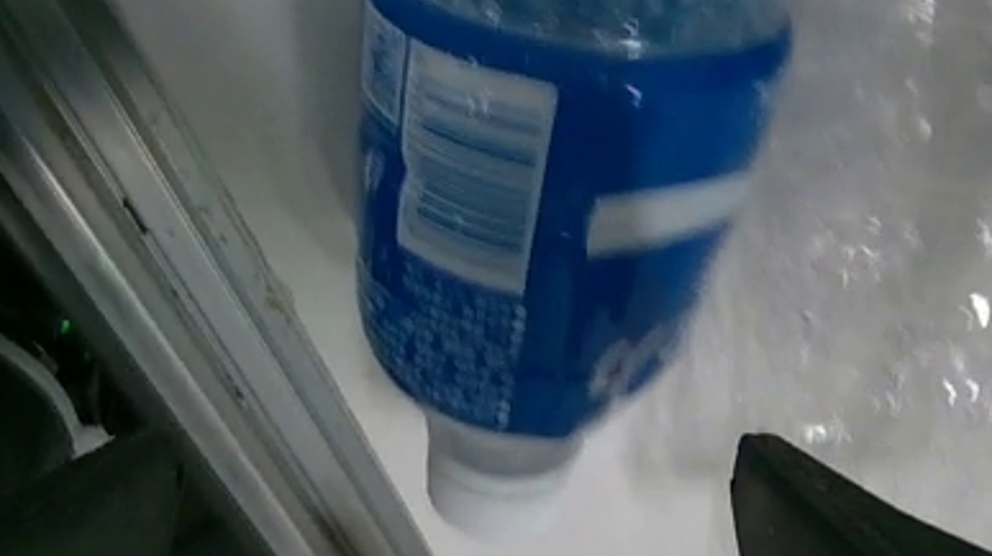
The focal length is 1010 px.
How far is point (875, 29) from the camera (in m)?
0.192
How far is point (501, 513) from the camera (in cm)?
20.5
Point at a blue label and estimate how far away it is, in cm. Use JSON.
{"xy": [552, 183], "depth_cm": 13.5}
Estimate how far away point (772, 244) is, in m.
0.221
